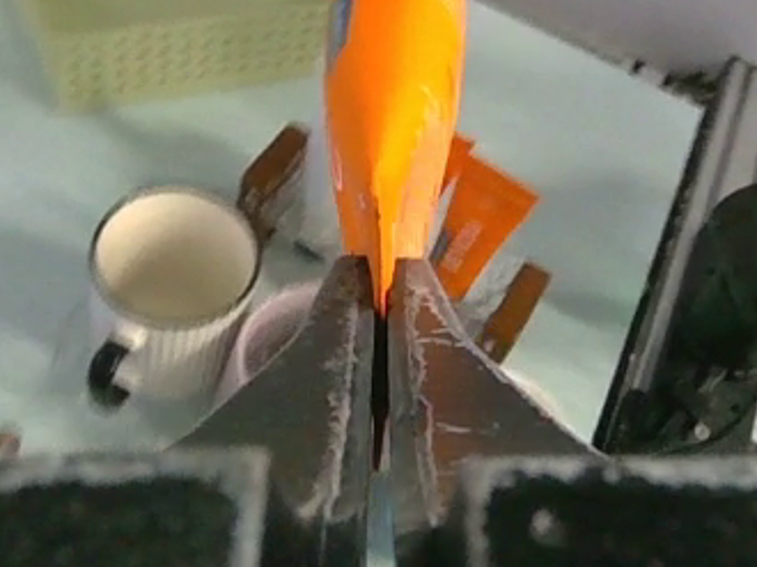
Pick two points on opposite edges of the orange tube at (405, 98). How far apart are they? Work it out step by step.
Physical span ≈ 2.2 cm
Opposite edges: (323, 93), (458, 102)
Span in the image = sqrt((458 - 323)^2 + (102 - 93)^2) = 135 px
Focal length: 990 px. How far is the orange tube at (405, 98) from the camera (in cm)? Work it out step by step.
Depth = focal length * physical span / span in the image = 990 * 2.2 / 135 = 16.1 cm
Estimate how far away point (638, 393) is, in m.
0.644
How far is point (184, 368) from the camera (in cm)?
52.9
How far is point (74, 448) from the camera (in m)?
0.545
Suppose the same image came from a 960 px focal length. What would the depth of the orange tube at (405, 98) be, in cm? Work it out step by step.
Depth = focal length * physical span / span in the image = 960 * 2.2 / 135 = 15.6 cm
